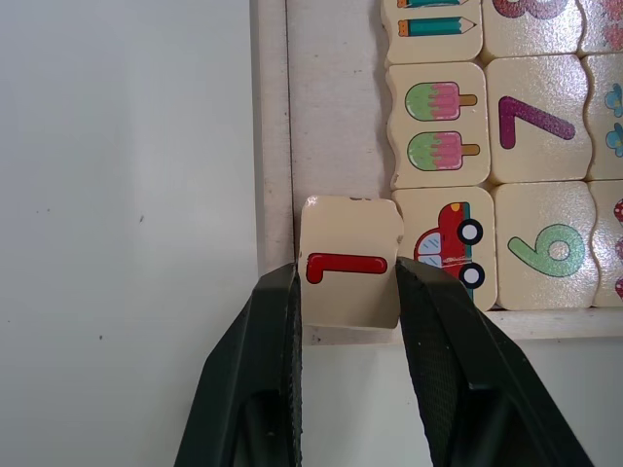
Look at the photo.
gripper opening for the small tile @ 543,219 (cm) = 2.7
